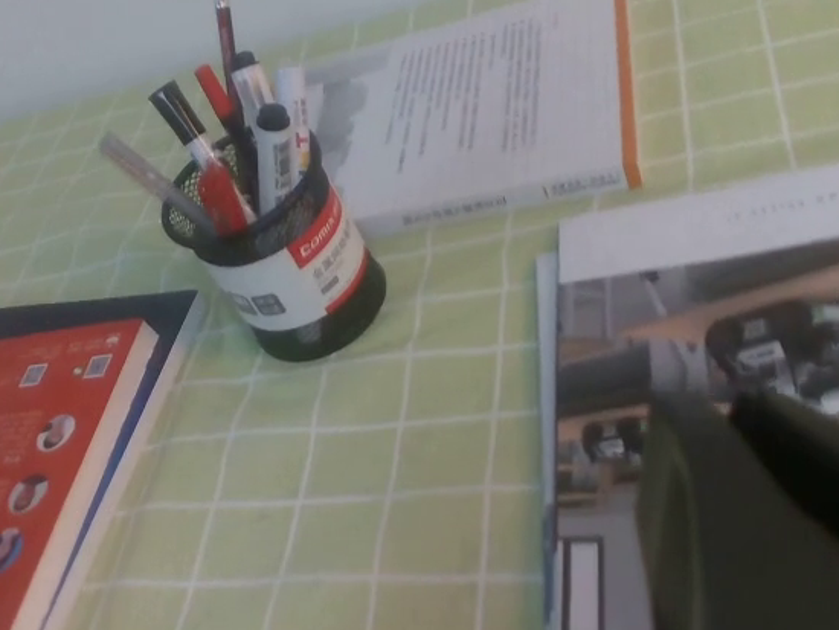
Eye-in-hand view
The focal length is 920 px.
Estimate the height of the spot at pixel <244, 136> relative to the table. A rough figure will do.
11 centimetres
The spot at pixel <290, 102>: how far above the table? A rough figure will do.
13 centimetres
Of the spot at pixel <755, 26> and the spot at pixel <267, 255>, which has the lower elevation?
the spot at pixel <755, 26>
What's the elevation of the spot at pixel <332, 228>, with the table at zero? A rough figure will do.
6 centimetres
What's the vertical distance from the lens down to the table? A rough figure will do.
34 centimetres
